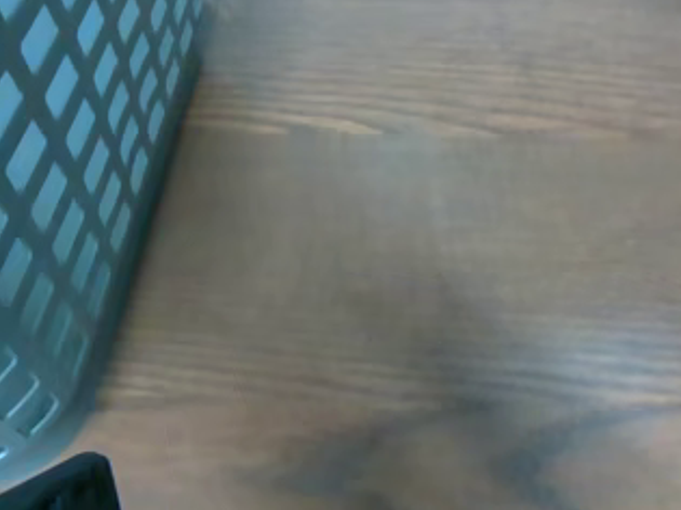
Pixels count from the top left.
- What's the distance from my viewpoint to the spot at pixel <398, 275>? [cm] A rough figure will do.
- The distance between the lens and the spot at pixel <398, 275> is 39 cm.
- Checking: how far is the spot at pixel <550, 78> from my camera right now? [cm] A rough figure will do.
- The camera sees the spot at pixel <550, 78> at a depth of 47 cm.
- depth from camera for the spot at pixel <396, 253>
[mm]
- Seen from the camera, the spot at pixel <396, 253> lies at a depth of 397 mm.
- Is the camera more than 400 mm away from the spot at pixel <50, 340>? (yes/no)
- No
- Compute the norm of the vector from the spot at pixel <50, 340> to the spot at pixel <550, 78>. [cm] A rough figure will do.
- The Euclidean distance from the spot at pixel <50, 340> to the spot at pixel <550, 78> measures 34 cm.
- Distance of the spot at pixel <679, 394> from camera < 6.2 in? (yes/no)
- No
